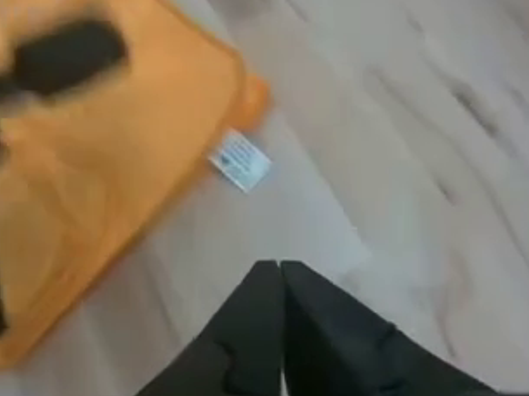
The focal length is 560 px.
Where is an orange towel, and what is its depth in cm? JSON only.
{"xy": [104, 153], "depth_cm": 30.4}
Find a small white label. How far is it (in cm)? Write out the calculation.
Position in the image: (240, 160)
Edges: (220, 143), (260, 179)
Apparent size = sqrt((260 - 220)**2 + (179 - 143)**2) = 54 px
True size ~ 2.9 cm
Depth = focal length * true size / apparent size = 560 * 2.9 / 54 = 30.1 cm
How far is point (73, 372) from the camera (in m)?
0.264
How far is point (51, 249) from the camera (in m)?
0.289
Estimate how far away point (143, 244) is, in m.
0.282
